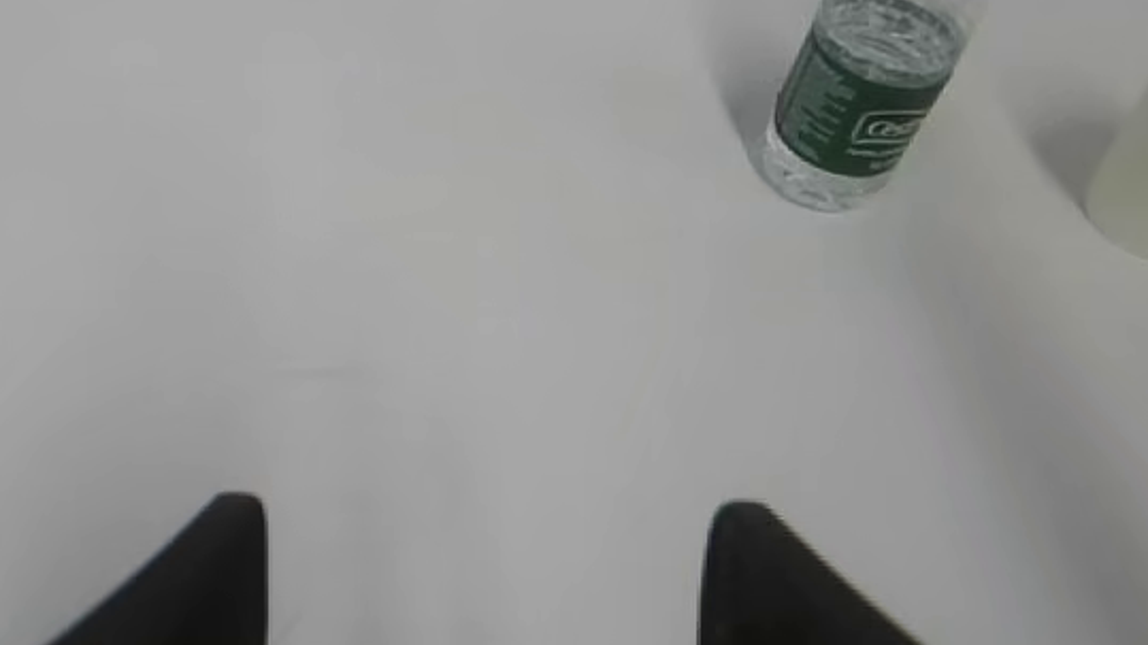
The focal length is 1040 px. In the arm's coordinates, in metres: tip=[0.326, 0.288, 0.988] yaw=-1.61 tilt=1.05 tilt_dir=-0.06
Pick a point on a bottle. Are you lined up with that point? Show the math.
Bottle: at (872, 39)
Where the gripper would land if lowered straight down: below the image
Error right in the image: about 0.158 m
Error up in the image: about 0.282 m
Image right, in the arm's axes = (cos(yaw), sin(yaw)) = (cos(-1.61), sin(-1.61)) = (-0.039, -0.999)
Image up, in the arm's axes = (-sin(yaw), cos(yaw)) = (0.999, -0.039)
Move = error right * image right + error up * image up = 0.158 * (-0.039, -0.999) + 0.282 * (0.999, -0.039) = (0.276, -0.169) m
New position = tip + move = (0.326, 0.288) + (0.276, -0.169) = (0.602, 0.119) m
Distance to move = sqrt(0.276^2 + (-0.169)^2) = 0.324 m
Lined up (within 0.02 m)? 0.324 >= 0.02, so no
